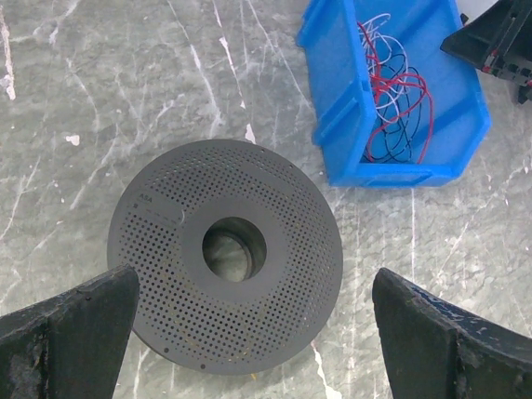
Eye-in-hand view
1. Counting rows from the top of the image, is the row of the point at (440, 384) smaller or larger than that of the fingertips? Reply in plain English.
The row number is larger for the point at (440, 384).
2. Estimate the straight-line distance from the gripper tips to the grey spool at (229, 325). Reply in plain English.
Measured at the fingertips, my distance to the grey spool is 17.9 centimetres.
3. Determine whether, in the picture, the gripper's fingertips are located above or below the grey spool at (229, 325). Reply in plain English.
In the picture, the gripper's fingertips are above the grey spool at (229, 325).
